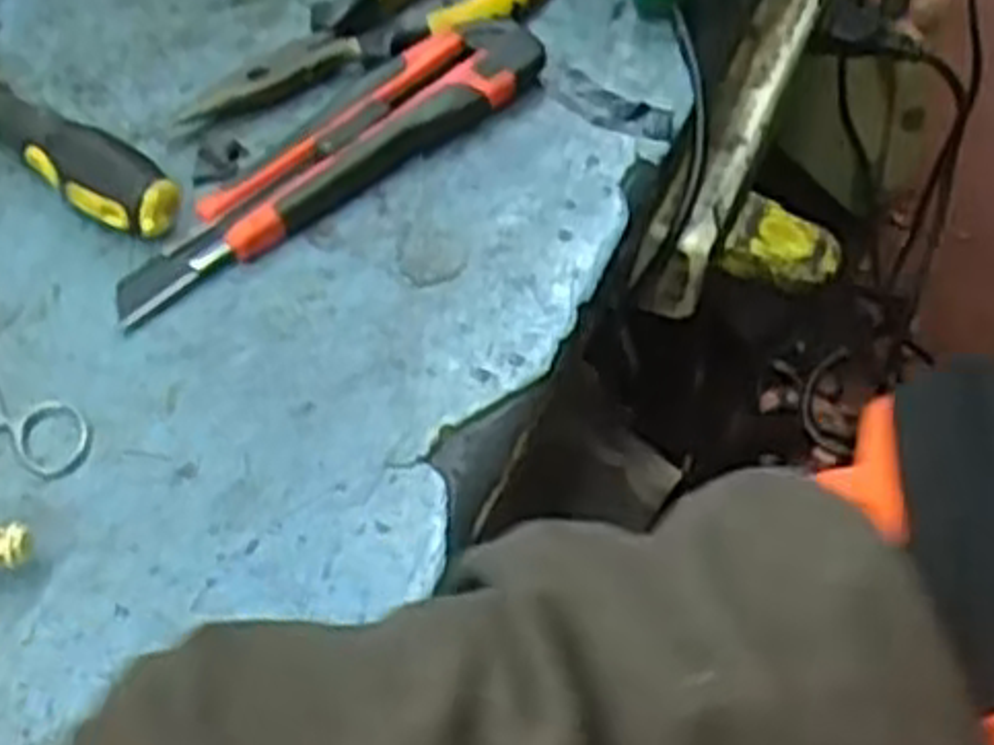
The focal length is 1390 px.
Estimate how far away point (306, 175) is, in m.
0.49
